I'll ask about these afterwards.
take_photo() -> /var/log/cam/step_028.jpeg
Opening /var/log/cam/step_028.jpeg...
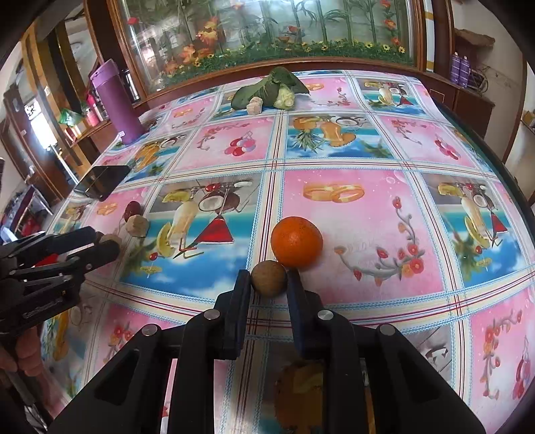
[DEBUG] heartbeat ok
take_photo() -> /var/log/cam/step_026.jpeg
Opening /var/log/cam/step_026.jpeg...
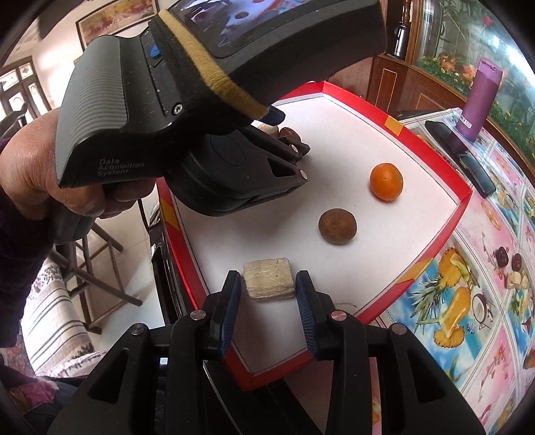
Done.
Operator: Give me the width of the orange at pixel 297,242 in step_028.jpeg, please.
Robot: A gripper closing on the orange at pixel 297,242 in step_028.jpeg needs an opening of about 1.3 in.
